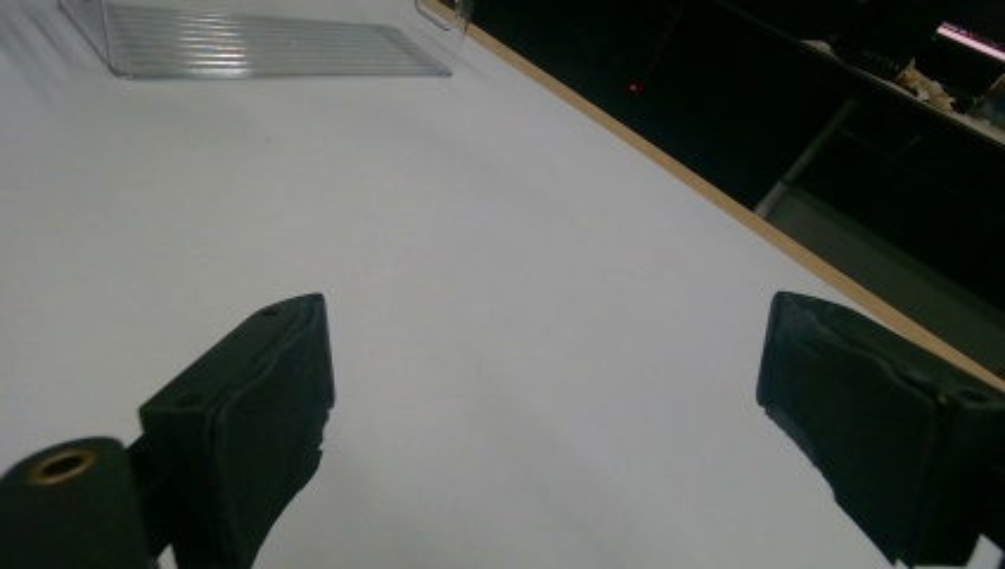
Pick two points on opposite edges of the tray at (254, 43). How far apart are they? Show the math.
Physical size ~ 24.4 cm
Edge pixels: (86, 40), (411, 40)
Size in the image = 411 - 86 = 325 px
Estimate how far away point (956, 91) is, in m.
1.092
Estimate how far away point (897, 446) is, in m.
0.062
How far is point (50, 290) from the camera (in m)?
0.173
